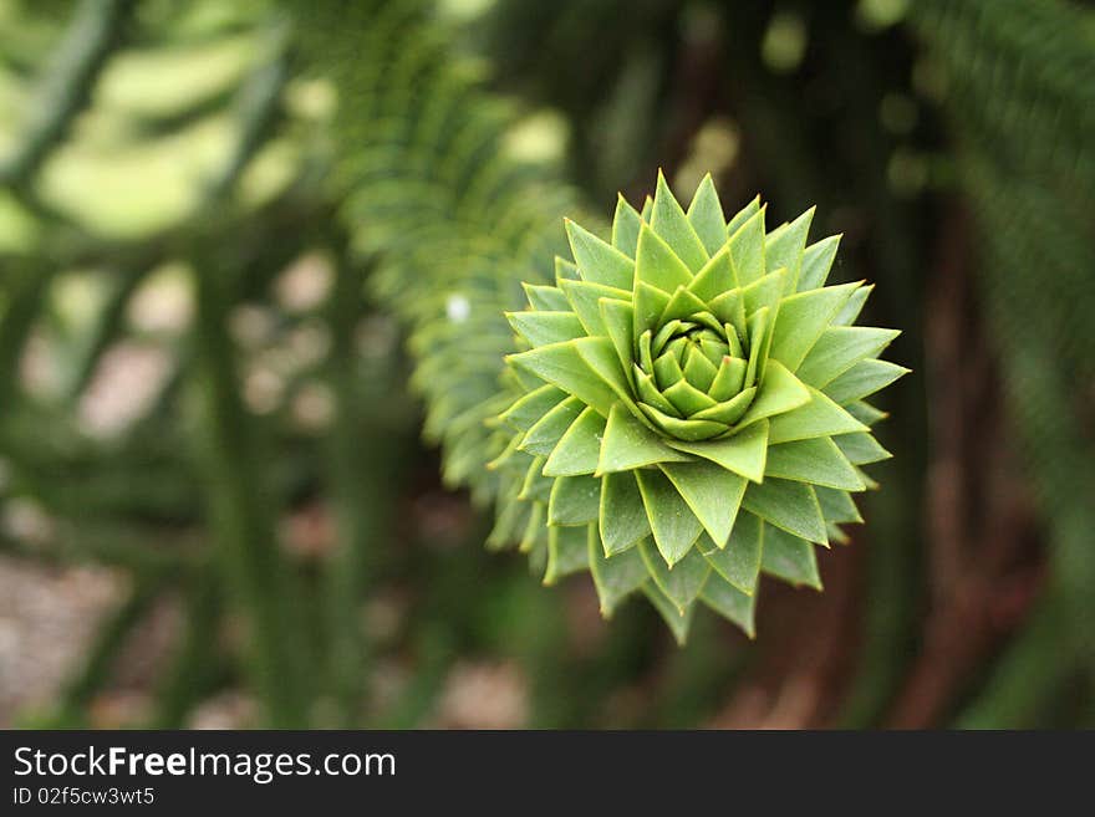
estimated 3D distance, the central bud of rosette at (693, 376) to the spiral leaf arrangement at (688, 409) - 0.5cm
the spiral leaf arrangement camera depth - 24.9cm
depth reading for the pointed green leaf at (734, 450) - 24.0cm
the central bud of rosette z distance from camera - 24.9cm
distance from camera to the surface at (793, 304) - 24.6cm
